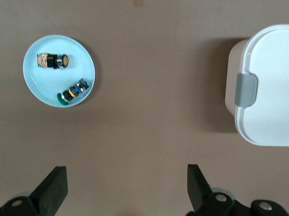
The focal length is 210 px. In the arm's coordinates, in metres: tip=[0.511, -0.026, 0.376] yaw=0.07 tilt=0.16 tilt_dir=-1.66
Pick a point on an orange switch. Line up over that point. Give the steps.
Orange switch: at (54, 60)
Where the gripper would land: (140, 80)
Gap right in the image ≈ -0.209 m
Gap up in the image ≈ 0.060 m
Image right, in the arm's axes = (cos(yaw), sin(yaw)) = (cos(0.07), sin(0.07)) = (0.998, 0.070)
Image up, in the arm's axes = (-sin(yaw), cos(yaw)) = (-0.070, 0.998)
Move = gap right × image right + gap up × image up = -0.209 × (0.998, 0.070) + 0.060 × (-0.070, 0.998) = (-0.213, 0.045) m
Target = tip + move = (0.511, -0.026) + (-0.213, 0.045) = (0.298, 0.019) m
Distance to move = √((-0.213)² + 0.045²) = 0.218 m
Lined up to begin with (within 0.02 m)? 0.218 ≥ 0.02, so no
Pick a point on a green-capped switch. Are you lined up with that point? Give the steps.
Green-capped switch: at (73, 93)
Where the gripper would land: (140, 80)
Gap right in the image ≈ -0.168 m
Gap up in the image ≈ -0.022 m
Image right, in the arm's axes = (cos(yaw), sin(yaw)) = (cos(0.07), sin(0.07)) = (0.998, 0.070)
Image up, in the arm's axes = (-sin(yaw), cos(yaw)) = (-0.070, 0.998)
Move = gap right × image right + gap up × image up = -0.168 × (0.998, 0.070) + (-0.022) × (-0.070, 0.998) = (-0.166, -0.034) m
Target = tip + move = (0.511, -0.026) + (-0.166, -0.034) = (0.345, -0.060) m
Distance to move = √((-0.166)² + (-0.034)²) = 0.169 m
Lined up (within 0.02 m)? 0.169 ≥ 0.02, so no
